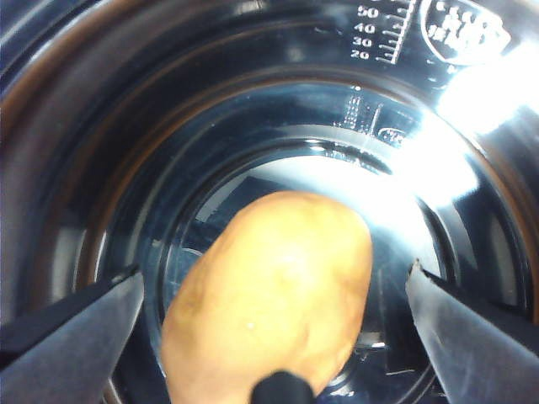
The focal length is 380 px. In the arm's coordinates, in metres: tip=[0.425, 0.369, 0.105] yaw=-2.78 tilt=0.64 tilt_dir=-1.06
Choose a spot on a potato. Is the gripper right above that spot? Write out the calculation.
Potato: at (269, 295)
Going straight down, the gripper lands at: (275, 274)
Error right in the image ≈ 0.001 m
Error up in the image ≈ -0.008 m
Image right, in the arm's axes = (cos(yaw), sin(yaw)) = (cos(-2.78), sin(-2.78)) = (-0.935, -0.354)
Image up, in the arm's axes = (-sin(yaw), cos(yaw)) = (0.354, -0.935)
Move = error right × image right + error up × image up = 0.001 × (-0.935, -0.354) + (-0.008) × (0.354, -0.935) = (-0.004, 0.007) m
Target = tip + move = (0.425, 0.369) + (-0.004, 0.007) = (0.421, 0.376) m
Distance to move = √((-0.004)² + 0.007²) = 0.008 m
Lined up (within 0.02 m)? 0.008 < 0.02, so yes
